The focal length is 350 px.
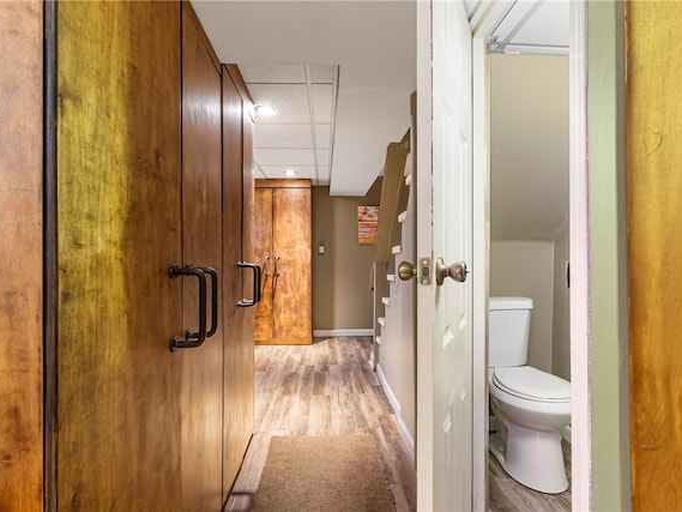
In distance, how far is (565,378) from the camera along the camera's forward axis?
2.26 m

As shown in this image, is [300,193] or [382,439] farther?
[300,193]

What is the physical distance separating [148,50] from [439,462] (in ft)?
4.11

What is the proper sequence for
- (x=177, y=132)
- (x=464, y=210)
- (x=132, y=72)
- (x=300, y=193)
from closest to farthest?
(x=132, y=72), (x=177, y=132), (x=464, y=210), (x=300, y=193)

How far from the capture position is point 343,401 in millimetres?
2805

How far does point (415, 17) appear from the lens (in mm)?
1249

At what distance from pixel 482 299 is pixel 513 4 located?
3.34ft

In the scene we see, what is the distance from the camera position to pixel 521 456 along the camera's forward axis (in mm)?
1731

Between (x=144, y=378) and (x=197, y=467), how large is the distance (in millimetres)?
557

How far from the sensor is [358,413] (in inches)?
101

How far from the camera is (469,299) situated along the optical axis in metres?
1.37

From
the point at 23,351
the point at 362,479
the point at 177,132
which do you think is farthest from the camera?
the point at 362,479

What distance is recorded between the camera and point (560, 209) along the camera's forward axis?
2187mm

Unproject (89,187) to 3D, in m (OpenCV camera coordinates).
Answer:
(-0.47, -0.13, 0.64)

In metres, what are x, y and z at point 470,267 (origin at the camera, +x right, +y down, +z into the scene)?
(0.50, 0.05, 1.38)

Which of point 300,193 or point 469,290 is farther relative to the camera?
point 300,193

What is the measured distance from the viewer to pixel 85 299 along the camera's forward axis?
0.63m

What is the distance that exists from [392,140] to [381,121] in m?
0.38

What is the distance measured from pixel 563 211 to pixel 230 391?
215 centimetres

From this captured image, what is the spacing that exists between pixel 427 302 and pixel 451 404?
371 mm

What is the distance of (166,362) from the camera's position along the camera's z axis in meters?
0.96

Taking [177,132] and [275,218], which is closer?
[177,132]

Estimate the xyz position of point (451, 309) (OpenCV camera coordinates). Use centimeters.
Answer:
(32, 16, 105)
